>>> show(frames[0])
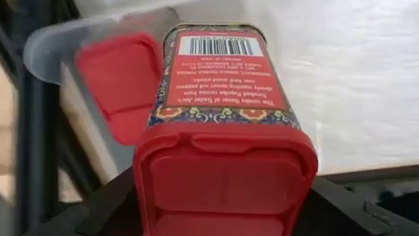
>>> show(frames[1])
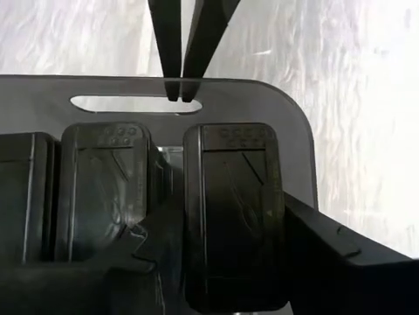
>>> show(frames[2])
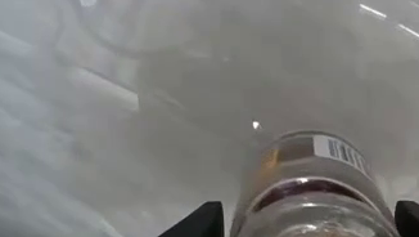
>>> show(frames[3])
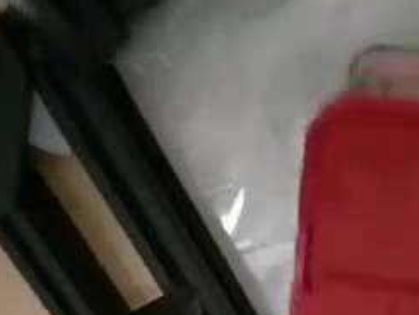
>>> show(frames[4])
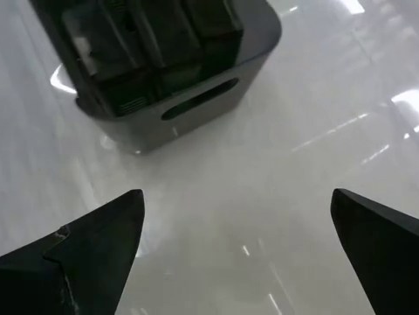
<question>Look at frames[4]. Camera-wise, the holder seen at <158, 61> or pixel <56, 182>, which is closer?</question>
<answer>the holder seen at <158, 61></answer>
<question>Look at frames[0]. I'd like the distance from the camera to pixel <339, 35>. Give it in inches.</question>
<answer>around 9.5 inches</answer>
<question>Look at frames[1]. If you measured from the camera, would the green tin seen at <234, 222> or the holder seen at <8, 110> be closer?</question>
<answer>the green tin</answer>
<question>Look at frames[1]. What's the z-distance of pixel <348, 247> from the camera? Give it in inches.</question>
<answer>around 2.5 inches</answer>
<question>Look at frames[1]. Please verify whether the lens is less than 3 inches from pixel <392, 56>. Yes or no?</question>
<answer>no</answer>
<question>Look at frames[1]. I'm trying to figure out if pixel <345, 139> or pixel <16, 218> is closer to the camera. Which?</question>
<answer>pixel <16, 218></answer>
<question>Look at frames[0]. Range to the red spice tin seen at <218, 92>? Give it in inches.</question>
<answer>around 3.3 inches</answer>
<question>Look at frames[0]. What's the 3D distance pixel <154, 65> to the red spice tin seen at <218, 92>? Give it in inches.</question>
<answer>around 3.4 inches</answer>
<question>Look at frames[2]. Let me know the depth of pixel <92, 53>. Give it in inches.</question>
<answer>around 5.4 inches</answer>
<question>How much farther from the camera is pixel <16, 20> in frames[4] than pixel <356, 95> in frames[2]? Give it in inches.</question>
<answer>5.7 inches</answer>
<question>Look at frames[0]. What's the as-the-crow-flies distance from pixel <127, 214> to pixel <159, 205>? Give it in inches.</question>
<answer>around 0.3 inches</answer>
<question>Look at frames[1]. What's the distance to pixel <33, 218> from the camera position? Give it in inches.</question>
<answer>around 3.6 inches</answer>
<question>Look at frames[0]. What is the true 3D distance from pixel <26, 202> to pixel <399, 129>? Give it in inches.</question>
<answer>around 12.1 inches</answer>
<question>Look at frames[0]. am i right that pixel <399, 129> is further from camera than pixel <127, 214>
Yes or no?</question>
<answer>yes</answer>
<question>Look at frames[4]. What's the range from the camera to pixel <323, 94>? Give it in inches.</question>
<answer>around 10.5 inches</answer>
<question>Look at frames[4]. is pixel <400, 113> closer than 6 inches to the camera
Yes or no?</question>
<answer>no</answer>
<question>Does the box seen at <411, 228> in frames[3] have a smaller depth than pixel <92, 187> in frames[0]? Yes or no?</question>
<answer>yes</answer>
